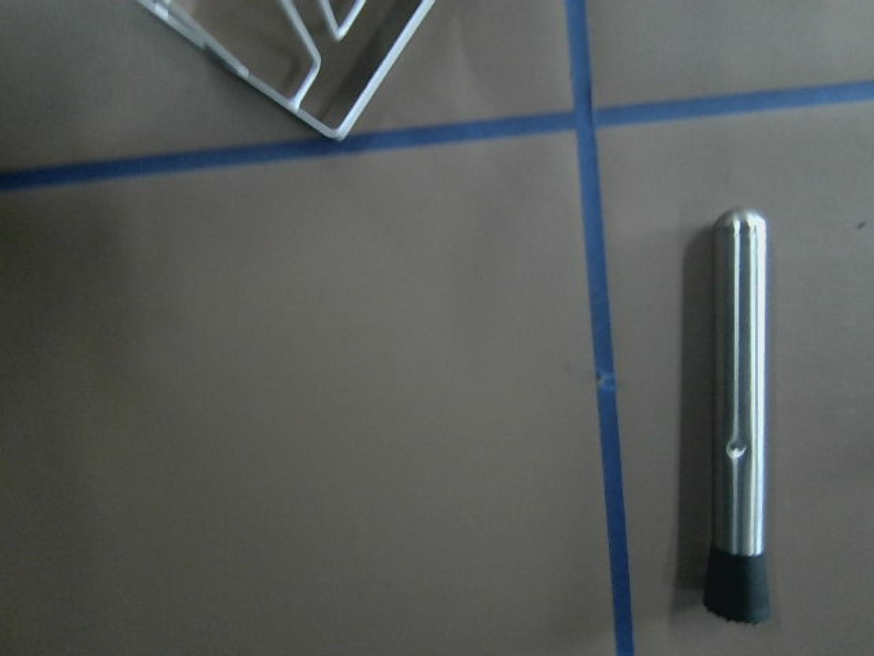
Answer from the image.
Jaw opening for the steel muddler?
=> 2.6 centimeters
